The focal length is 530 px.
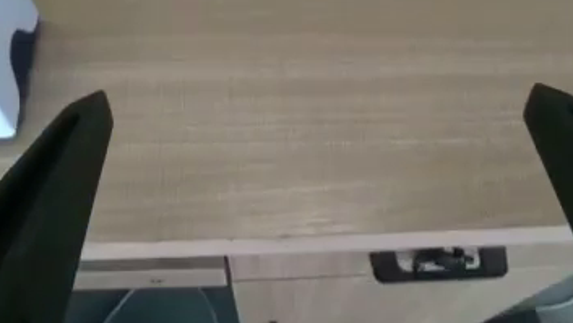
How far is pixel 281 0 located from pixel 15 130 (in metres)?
0.224

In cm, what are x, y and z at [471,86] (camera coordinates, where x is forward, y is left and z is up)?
(39.6, -14.0, 5.7)

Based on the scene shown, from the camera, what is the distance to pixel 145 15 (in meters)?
0.406

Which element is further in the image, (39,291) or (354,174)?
(354,174)

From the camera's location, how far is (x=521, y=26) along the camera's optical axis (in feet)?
1.394

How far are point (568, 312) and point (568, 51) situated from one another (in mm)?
846

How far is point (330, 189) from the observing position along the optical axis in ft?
1.156

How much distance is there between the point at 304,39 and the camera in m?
0.407

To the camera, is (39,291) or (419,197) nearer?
(39,291)

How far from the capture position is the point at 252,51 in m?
0.398

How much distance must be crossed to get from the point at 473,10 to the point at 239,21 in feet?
0.636

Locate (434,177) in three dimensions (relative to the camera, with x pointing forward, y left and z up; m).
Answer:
(0.361, -0.101, -0.010)

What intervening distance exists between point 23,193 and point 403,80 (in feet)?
1.119

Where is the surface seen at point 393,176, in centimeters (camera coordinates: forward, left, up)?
(36.0, -7.3, -0.9)

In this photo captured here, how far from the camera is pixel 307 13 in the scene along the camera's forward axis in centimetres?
41.9

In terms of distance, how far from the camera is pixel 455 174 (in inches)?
14.29

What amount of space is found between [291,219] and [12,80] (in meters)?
0.205

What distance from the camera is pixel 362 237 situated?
0.342 m

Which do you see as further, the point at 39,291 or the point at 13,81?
the point at 13,81

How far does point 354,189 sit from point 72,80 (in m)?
0.216

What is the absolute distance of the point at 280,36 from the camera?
406 millimetres
